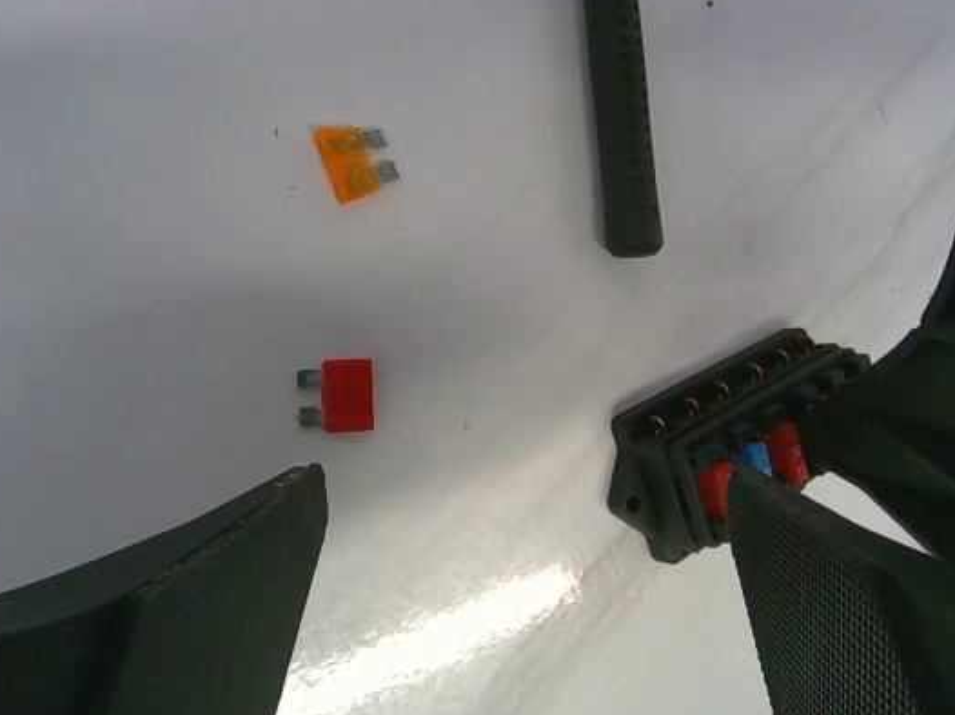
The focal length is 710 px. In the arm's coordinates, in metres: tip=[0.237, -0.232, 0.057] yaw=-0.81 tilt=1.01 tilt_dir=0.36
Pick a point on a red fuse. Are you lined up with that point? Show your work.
Red fuse: at (712, 481)
Where the gripper would land, going straight down: (402, 458)
Offset right in the picture ≈ 0.083 m
Offset up in the picture ≈ -0.009 m
Picture right, in the arm's axes = (cos(yaw), sin(yaw)) = (cos(-0.81), sin(-0.81)) = (0.689, -0.724)
Picture up, in the arm's axes = (-sin(yaw), cos(yaw)) = (0.724, 0.689)
Move = offset right * picture right + offset up * picture up = 0.083 * (0.689, -0.724) + (-0.009) * (0.724, 0.689) = (0.051, -0.066) m
New position = tip + move = (0.237, -0.232) + (0.051, -0.066) = (0.288, -0.298) m
Distance to move = sqrt(0.051^2 + (-0.066)^2) = 0.083 m
Lined up (within 0.02 m)? 0.083 >= 0.02, so no
